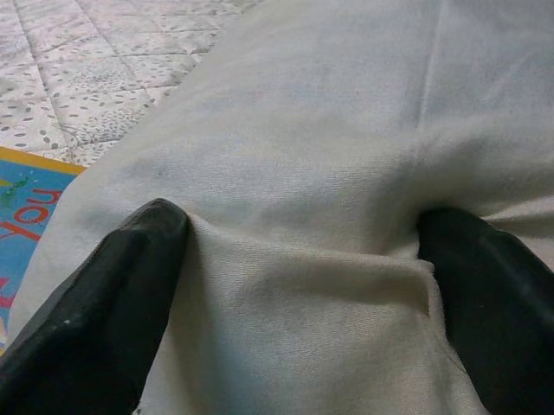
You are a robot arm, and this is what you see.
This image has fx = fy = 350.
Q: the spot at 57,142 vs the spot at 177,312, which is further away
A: the spot at 57,142
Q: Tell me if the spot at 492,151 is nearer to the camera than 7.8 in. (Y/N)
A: Y
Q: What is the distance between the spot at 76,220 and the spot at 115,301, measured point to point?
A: approximately 2.8 in
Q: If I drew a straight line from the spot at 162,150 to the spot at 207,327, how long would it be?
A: approximately 2.4 in
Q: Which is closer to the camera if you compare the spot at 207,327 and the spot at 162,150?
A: the spot at 207,327
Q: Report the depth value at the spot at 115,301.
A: approximately 2.4 in
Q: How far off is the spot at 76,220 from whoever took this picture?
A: approximately 4.7 in
